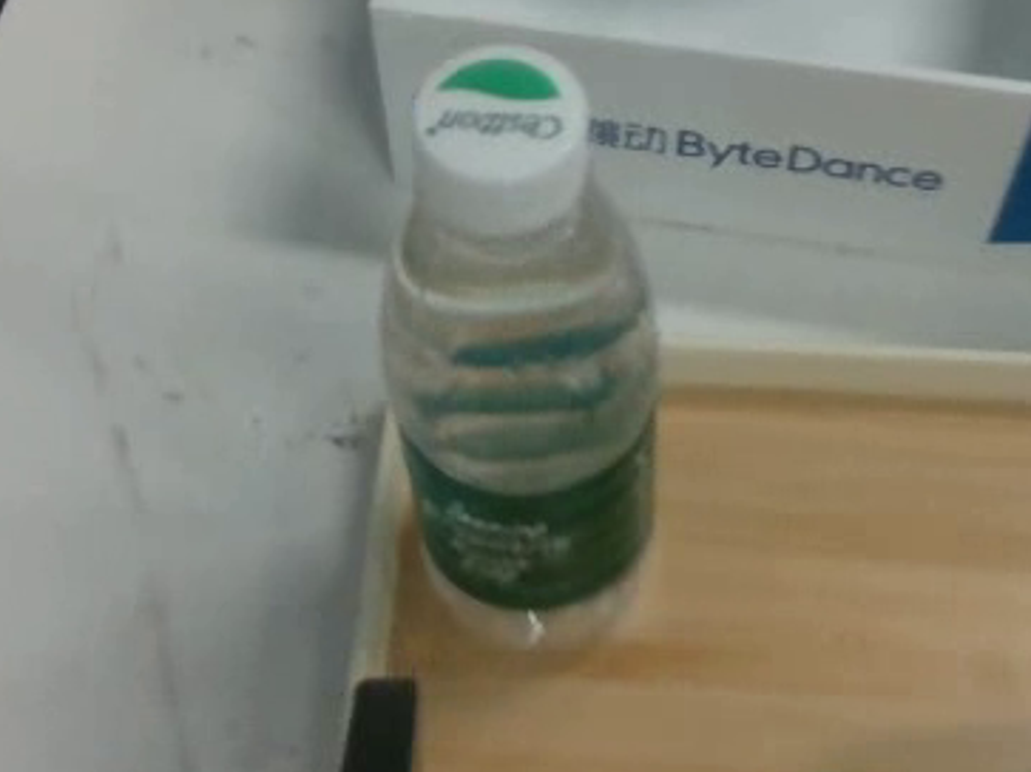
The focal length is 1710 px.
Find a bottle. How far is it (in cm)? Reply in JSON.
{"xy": [518, 322], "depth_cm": 32.1}
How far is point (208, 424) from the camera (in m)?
0.49
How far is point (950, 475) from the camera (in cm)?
46.5
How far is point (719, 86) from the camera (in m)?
0.46
